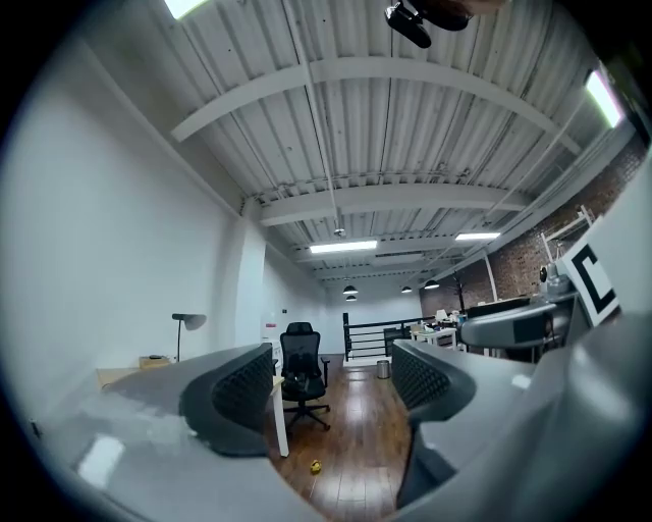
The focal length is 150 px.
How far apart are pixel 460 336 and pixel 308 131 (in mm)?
1926

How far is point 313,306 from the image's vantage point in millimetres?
5055

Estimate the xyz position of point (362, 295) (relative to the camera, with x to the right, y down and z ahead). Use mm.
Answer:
(1038, 955, 5007)

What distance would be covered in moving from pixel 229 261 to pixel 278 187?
47.89 inches

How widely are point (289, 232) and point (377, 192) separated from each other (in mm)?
1999

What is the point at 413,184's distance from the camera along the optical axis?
77.85 inches

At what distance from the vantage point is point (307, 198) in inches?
84.47

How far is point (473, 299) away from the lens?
3798 millimetres

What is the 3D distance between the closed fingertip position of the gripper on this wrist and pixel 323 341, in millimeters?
5072

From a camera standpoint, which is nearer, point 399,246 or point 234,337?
point 234,337

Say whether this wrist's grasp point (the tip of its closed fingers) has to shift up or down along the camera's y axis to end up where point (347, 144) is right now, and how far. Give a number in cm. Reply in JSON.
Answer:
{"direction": "up", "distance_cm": 142.0}

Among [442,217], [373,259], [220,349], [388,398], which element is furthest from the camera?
[373,259]

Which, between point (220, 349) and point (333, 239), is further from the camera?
point (333, 239)

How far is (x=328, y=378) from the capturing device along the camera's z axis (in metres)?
2.58

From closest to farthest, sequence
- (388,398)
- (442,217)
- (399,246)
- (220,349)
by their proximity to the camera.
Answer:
1. (220,349)
2. (388,398)
3. (442,217)
4. (399,246)

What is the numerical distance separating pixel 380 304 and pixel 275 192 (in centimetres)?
432.3

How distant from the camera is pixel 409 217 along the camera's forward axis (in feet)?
9.25

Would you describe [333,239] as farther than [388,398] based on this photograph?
Yes

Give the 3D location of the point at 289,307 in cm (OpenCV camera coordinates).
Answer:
(-100.7, 101.2, 366.8)

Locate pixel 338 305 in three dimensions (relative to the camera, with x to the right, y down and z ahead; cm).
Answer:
(25.9, 127.4, 494.5)

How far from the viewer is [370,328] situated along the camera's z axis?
412.9cm

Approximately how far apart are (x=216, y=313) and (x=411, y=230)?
3.91 m

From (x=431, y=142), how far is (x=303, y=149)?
4.989ft

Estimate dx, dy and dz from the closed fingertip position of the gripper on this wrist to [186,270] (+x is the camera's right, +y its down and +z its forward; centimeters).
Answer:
(-141.5, -1.1, 108.1)

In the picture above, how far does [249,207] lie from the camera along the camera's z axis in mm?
2020

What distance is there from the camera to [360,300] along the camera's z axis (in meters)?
4.96

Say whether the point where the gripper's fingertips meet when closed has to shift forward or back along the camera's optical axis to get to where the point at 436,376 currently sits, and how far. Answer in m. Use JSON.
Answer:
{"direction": "back", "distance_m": 0.062}
